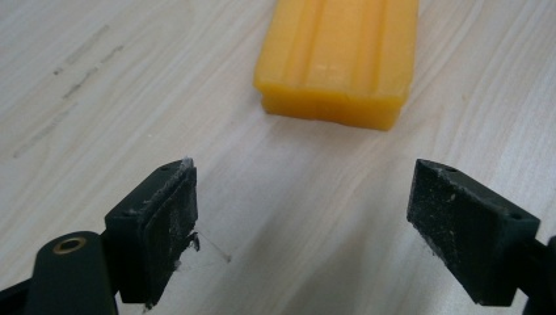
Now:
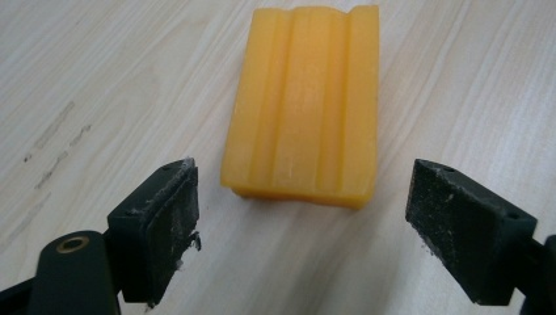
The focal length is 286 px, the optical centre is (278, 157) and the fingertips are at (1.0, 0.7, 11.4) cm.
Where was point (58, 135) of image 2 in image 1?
[90, 53]
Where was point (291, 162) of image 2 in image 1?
[327, 65]
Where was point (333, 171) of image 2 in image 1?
[369, 75]
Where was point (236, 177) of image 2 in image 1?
[270, 75]
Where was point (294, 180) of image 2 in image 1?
[329, 79]
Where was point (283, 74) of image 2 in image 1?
out of view
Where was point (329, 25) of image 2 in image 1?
out of view
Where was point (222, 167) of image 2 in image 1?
[256, 69]
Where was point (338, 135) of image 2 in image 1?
[376, 44]
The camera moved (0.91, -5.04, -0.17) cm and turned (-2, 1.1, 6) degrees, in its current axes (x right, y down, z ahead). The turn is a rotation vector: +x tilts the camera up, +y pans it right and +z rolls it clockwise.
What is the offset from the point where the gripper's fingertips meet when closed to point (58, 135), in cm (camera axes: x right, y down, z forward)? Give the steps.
In image 1: (90, 53)
Lens distortion: small
With the camera's turn undone = (90, 53) rotated by (2, -1.1, -6) degrees = (69, 61)
Disparity in y = 61 − 135 = -74 px
Pixels from centre = 61 − 157 = -96 px
Depth = (focal length × move down − pixels from centre × move ahead) / disparity = (286 × (-5.04) − (-96) × (-0.17)) / (-74) = (-1441.44 − 16.32) / (-74) = -1457.76 / (-74) = 19.7 cm
Right of the camera = (x − centre x) × depth / focal length = (58 − 278) × 19.7 / 286 = -15.2 cm
Down from the camera = (y − centre y) × depth / focal length = (135 − 157) × 19.7 / 286 = -1.5 cm
Offset = (right, down, depth) − fingertips = (-15.2, -1.5, 19.7) − (1.0, 0.7, 11.4) = (-16.2, -2.2, 8.3) cm
Between the fingers? no
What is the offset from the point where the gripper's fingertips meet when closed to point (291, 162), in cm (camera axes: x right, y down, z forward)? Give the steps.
In image 1: (327, 65)
Lens distortion: small
With the camera's turn undone = (327, 65) rotated by (2, -1.1, -6) degrees = (311, 50)
Disparity in y = 50 − 162 = -112 px
Pixels from centre = 50 − 157 = -107 px
Depth = (focal length × move down − pixels from centre × move ahead) / disparity = (286 × (-5.04) − (-107) × (-0.17)) / (-112) = (-1441.44 − 18.19) / (-112) = -1459.63 / (-112) = 13.0 cm
Right of the camera = (x − centre x) × depth / focal length = (291 − 278) × 13.0 / 286 = 0.6 cm
Down from the camera = (y − centre y) × depth / focal length = (162 − 157) × 13.0 / 286 = 0.2 cm
Offset = (right, down, depth) − fingertips = (0.6, 0.2, 13.0) − (1.0, 0.7, 11.4) = (-0.4, -0.5, 1.6) cm
Between the fingers? no
